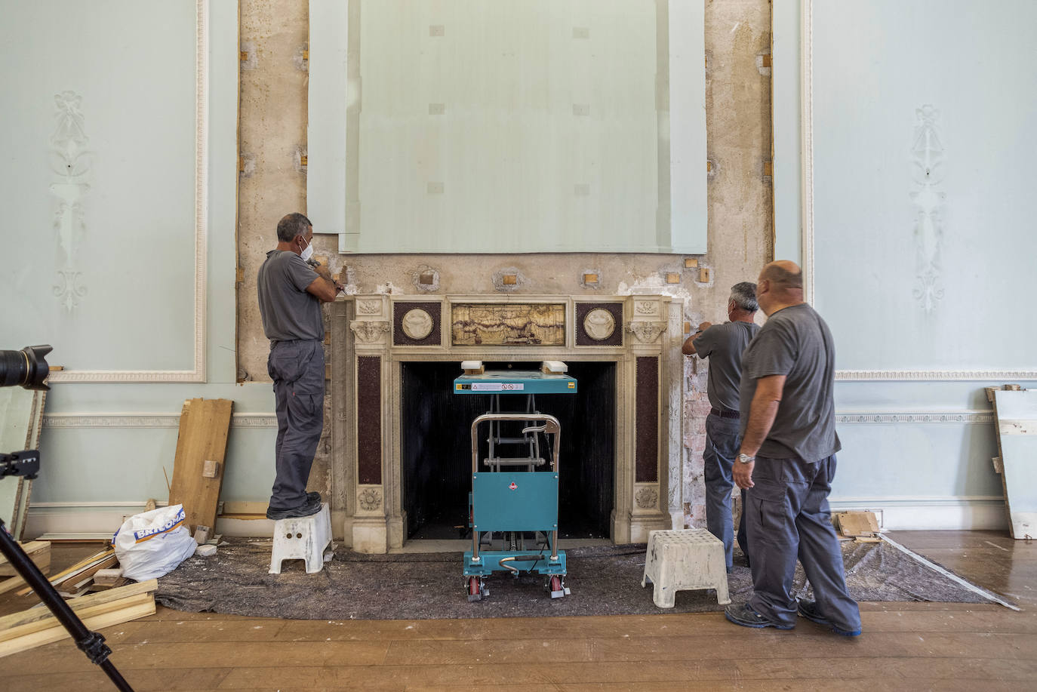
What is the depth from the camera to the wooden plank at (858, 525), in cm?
357.8
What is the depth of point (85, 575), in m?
2.92
